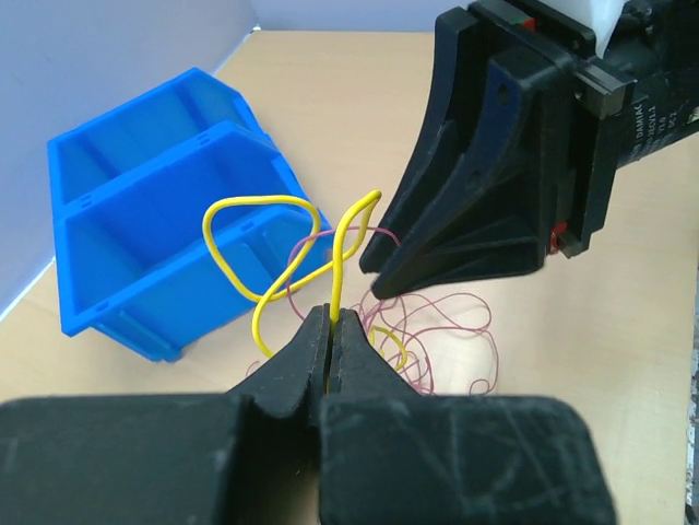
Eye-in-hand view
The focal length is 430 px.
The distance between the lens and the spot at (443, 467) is 31 mm.
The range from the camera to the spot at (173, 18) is 649 mm.
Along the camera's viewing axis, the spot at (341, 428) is 33 mm out.
